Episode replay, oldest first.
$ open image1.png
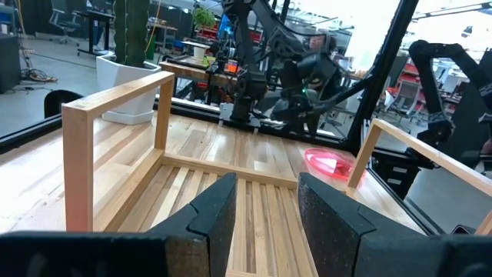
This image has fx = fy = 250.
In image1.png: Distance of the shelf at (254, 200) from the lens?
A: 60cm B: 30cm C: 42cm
C
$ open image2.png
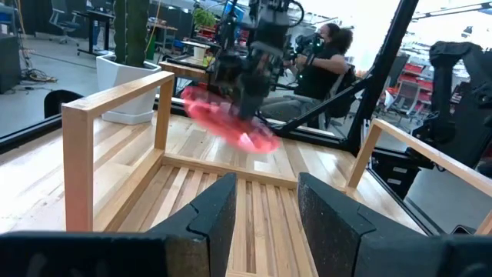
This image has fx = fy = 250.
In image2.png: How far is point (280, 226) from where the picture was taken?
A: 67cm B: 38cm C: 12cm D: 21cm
B
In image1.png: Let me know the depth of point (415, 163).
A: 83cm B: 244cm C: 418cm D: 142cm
A
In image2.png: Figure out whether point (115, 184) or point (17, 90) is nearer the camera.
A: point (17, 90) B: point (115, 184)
B
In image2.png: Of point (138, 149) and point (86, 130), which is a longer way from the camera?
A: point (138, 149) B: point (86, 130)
A
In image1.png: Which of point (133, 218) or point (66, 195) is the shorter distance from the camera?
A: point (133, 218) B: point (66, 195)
B
